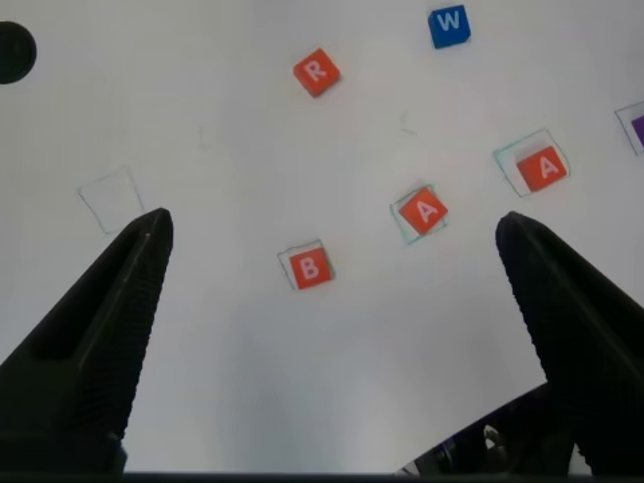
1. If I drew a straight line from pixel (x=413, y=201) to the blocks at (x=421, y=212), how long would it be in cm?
1.2
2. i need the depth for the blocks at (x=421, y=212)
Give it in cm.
38.5
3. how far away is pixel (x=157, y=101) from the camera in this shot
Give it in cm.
38.8
